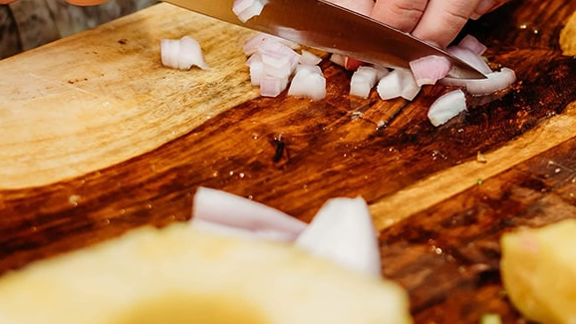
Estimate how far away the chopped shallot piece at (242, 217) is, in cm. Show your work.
Edge pixels: (192, 205), (307, 227)
True size ≈ 3.2 cm
Size in the image = √((307 − 192)² + (227 − 205)²) = 117 px
Focal length ≈ 1770 px
Depth = focal length × true size ÷ size in the image = 1770 × 3.2 ÷ 117 = 48.4 cm
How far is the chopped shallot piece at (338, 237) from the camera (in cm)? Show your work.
Edge pixels: (295, 242), (378, 242)
True size ≈ 2.2 cm
Size in the image = 378 − 295 = 83 px
Depth = focal length × true size ÷ size in the image = 1770 × 2.2 ÷ 83 = 46.9 cm
